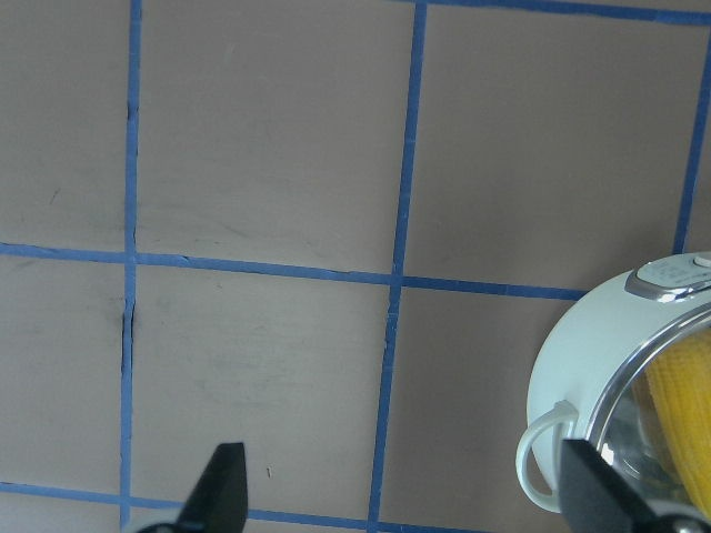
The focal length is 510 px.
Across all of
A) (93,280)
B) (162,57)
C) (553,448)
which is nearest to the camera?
(553,448)

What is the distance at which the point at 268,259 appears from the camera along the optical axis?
0.459m

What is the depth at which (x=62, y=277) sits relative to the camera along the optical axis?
46.7cm

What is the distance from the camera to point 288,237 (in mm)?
455

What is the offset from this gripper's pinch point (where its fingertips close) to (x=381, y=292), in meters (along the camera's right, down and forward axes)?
(0.007, -0.034, 0.299)

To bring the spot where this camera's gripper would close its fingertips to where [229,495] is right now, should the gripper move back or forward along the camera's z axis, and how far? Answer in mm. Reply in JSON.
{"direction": "back", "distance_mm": 33}

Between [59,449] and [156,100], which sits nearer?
[156,100]

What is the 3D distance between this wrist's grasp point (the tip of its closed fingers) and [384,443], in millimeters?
336

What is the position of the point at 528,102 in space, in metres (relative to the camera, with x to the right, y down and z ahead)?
(0.141, -0.137, 0.432)

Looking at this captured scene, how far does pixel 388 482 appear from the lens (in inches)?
19.04

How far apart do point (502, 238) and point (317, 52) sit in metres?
0.224

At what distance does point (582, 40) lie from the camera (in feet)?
1.390

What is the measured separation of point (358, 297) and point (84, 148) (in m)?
0.274

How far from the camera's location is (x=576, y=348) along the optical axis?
15.24 inches

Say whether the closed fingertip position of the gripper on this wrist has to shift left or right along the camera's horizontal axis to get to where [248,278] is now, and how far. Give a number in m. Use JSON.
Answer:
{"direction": "left", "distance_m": 0.112}

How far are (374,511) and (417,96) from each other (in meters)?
0.383

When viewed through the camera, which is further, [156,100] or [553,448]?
[156,100]

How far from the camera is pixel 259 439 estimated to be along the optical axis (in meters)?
0.482

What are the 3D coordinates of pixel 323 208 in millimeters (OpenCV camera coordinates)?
(-32, -50, 450)

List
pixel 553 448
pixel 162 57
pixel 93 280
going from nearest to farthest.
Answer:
1. pixel 553 448
2. pixel 162 57
3. pixel 93 280

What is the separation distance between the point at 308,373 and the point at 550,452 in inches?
8.39

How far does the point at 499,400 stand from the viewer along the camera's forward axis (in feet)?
1.538

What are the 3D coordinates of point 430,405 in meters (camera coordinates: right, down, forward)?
(0.064, 0.129, 0.472)

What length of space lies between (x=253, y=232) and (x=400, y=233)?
13.0 centimetres

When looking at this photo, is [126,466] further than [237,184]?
Yes

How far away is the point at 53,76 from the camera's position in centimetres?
44.3

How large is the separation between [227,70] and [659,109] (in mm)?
365
